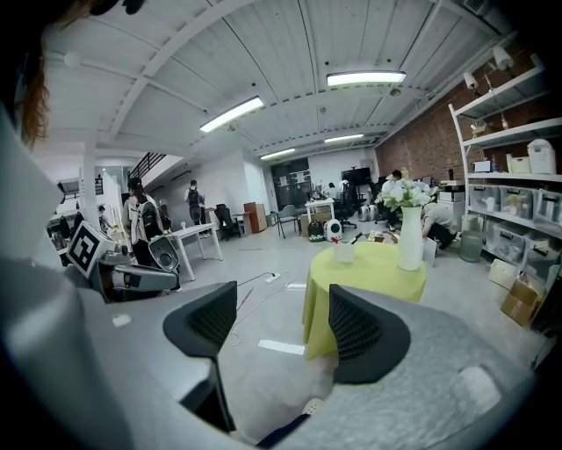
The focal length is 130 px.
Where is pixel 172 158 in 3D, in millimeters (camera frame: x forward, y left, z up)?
(3132, 3284, 1864)

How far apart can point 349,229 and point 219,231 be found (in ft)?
12.583

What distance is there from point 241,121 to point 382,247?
3.224 metres

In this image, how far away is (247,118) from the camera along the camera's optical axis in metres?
2.353

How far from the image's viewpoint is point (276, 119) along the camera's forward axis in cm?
266.3

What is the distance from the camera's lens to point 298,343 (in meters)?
0.738

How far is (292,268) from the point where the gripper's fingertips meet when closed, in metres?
1.801

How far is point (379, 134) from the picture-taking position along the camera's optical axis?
3.616m

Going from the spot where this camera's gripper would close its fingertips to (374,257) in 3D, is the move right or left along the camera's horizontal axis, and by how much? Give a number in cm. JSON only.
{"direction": "right", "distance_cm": 43.2}

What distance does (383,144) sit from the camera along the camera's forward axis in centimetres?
380.6

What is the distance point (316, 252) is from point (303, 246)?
0.396 m

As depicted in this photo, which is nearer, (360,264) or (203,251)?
(360,264)

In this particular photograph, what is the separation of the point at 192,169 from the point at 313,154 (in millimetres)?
4758

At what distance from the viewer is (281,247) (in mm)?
2629

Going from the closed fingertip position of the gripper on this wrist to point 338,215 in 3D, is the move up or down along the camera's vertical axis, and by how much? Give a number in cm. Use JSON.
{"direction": "up", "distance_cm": 16.1}

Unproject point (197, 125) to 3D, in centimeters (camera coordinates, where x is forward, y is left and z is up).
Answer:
(214.3, 175.8, 198.4)

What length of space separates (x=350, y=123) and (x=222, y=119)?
139.51 inches

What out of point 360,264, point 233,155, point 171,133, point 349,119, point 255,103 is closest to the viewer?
point 360,264

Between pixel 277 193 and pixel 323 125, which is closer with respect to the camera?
pixel 323 125

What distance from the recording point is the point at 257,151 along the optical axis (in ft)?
14.367

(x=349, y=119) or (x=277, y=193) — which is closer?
(x=349, y=119)

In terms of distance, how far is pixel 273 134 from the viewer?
3.414 metres

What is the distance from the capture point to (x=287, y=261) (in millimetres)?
2013

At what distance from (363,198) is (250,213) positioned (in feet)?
14.287

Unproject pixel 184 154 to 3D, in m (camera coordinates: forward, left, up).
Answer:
(2.847, 2.555, 1.751)

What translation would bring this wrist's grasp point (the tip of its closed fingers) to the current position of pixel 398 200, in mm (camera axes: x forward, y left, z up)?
(236, -379, 116)

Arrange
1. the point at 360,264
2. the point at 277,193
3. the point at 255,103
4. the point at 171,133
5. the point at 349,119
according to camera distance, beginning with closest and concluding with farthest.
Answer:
the point at 360,264 < the point at 255,103 < the point at 171,133 < the point at 349,119 < the point at 277,193
